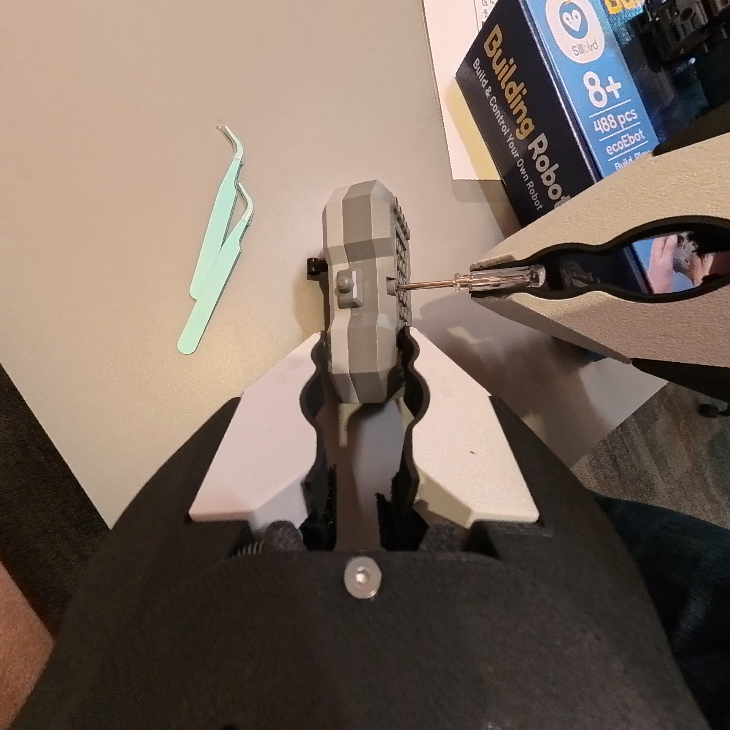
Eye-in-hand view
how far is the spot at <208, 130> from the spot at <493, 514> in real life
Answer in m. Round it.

0.23

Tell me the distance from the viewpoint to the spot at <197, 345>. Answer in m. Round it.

0.17

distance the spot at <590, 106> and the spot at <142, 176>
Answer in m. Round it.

0.26

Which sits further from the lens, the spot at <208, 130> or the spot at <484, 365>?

spot at <484, 365>

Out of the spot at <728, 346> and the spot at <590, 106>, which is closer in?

spot at <728, 346>

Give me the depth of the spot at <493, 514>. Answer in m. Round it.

0.06

